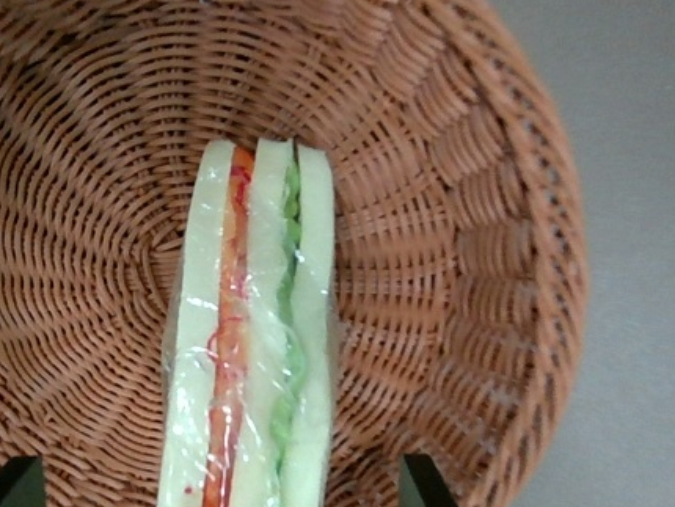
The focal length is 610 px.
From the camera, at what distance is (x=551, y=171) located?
203mm

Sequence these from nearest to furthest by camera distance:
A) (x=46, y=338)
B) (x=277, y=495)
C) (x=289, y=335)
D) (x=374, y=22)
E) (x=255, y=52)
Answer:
(x=277, y=495) < (x=289, y=335) < (x=374, y=22) < (x=255, y=52) < (x=46, y=338)

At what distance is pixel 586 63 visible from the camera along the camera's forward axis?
0.820ft

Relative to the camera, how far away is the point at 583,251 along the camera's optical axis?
20.6 cm

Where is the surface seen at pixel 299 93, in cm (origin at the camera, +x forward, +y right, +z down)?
(24.3, -1.6, -6.3)

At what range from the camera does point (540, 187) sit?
7.95 inches

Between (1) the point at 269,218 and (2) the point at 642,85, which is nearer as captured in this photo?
(1) the point at 269,218

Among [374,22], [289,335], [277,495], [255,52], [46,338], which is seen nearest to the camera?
[277,495]

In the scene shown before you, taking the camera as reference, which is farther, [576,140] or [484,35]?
[576,140]

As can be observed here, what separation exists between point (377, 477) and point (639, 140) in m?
0.176

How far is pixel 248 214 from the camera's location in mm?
204

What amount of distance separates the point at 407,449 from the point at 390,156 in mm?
122

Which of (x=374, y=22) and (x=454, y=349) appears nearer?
(x=374, y=22)

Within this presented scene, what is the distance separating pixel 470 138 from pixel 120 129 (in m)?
0.141

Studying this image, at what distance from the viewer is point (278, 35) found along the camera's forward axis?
0.791 ft

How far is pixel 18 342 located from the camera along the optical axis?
0.270 meters

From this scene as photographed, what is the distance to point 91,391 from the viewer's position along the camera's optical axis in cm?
27.0

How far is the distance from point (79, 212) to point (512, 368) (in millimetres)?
186

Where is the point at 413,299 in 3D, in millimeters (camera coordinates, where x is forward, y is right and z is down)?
(253, 31, 19)

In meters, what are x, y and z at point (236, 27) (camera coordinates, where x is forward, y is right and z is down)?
(0.240, -0.040, -0.089)

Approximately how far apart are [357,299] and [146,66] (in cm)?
12.7

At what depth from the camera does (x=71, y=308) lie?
0.863 ft

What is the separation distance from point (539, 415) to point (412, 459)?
78 millimetres
